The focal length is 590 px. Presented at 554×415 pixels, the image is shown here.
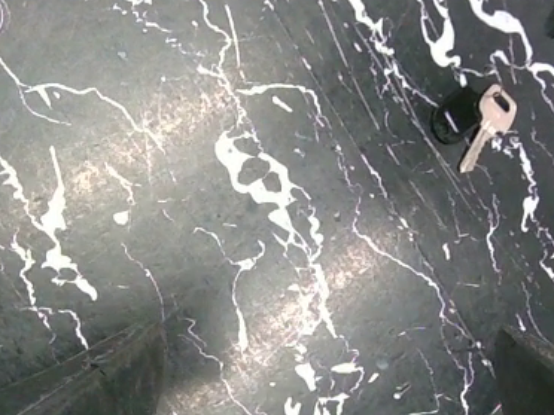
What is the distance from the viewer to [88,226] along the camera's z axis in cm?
25.3

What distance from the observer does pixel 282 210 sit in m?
0.279

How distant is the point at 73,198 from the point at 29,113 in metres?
0.038

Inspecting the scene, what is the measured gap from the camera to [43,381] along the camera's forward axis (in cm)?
10.4

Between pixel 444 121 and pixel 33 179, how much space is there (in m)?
0.201

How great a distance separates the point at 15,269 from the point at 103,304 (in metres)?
0.036

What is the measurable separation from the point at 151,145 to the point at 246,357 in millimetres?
104

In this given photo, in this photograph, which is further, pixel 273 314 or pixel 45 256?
pixel 273 314

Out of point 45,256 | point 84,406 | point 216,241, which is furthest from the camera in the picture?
point 216,241

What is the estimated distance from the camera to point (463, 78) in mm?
319

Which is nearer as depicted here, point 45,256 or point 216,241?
point 45,256

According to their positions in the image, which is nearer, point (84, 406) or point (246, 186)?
point (84, 406)

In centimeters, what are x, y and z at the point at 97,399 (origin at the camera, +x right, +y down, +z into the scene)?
(-3.3, 3.6, 10.9)

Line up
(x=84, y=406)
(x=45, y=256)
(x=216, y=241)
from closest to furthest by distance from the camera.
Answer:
(x=84, y=406), (x=45, y=256), (x=216, y=241)

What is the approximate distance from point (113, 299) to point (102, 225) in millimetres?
32

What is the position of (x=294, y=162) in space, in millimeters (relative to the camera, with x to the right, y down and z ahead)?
(9, -21, 284)

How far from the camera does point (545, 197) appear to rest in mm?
328

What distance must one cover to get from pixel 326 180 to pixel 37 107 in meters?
0.129

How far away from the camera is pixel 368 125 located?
11.72 inches

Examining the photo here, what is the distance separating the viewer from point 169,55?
0.890 ft

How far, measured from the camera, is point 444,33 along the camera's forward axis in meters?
0.318

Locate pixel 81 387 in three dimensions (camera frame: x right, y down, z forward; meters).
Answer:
(-0.034, 0.031, 0.102)

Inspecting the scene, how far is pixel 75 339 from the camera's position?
0.807ft
